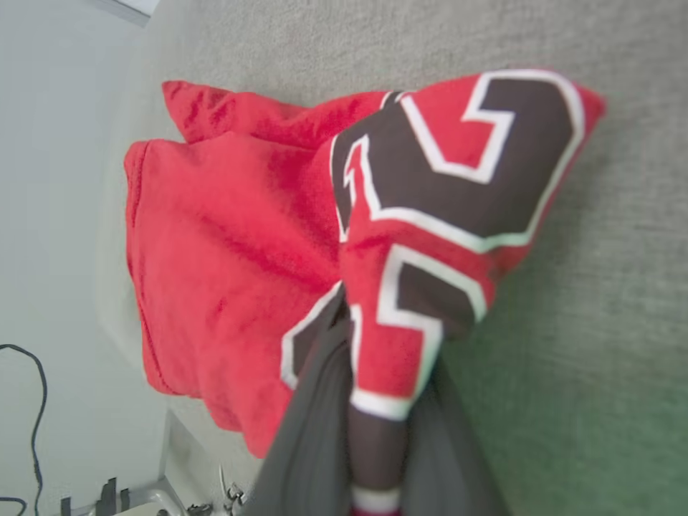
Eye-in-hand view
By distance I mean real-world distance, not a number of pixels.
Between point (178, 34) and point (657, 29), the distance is 14 in.
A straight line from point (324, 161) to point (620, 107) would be 4 in long.
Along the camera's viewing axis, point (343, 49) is 6 in out.
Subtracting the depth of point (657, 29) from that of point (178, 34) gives 10 in.
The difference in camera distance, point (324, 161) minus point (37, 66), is -23 in.
